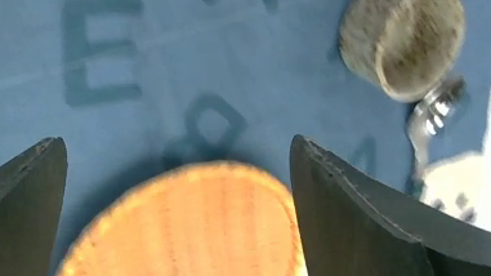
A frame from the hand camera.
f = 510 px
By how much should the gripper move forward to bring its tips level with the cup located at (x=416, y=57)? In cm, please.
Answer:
It's 15.6 centimetres.
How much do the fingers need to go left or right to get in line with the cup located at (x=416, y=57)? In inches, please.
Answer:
About 6.5 inches to the right.
